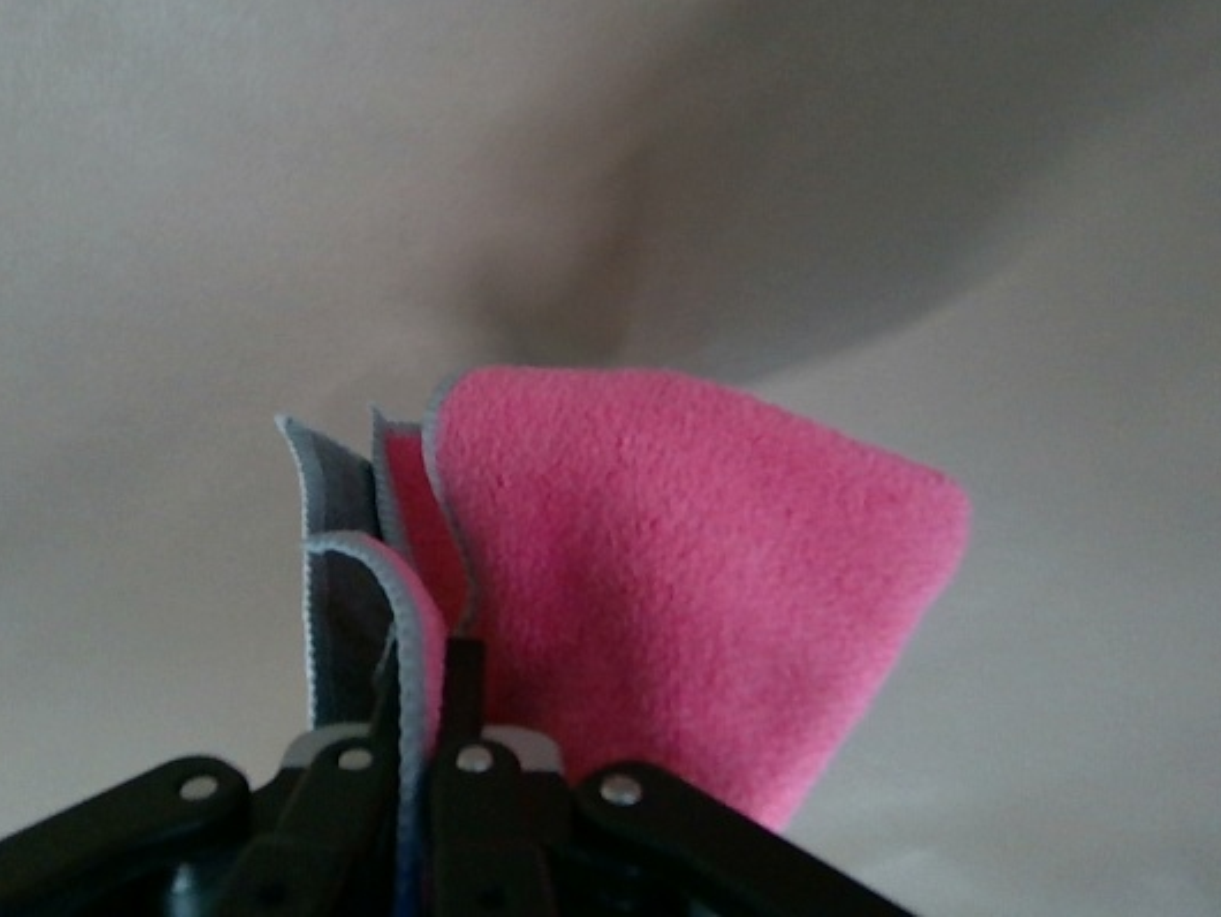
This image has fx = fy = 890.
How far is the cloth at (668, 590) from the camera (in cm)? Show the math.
Real size ≈ 8.4 cm
Opposite edges: (426, 493), (884, 677)
Apparent size = sqrt((884 - 426)^2 + (677 - 493)^2) = 494 px
Distance from the camera = focal length * real size / apparent size = 890 * 8.4 / 494 = 15.1 cm
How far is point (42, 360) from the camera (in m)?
0.275
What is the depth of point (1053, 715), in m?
0.375
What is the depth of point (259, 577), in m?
0.328
